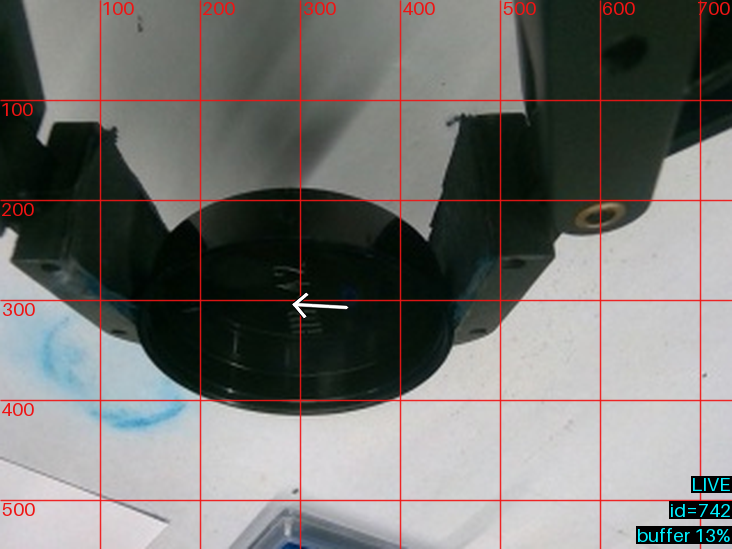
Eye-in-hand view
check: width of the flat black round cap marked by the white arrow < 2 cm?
No
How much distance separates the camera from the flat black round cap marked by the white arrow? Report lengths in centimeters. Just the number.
9.6
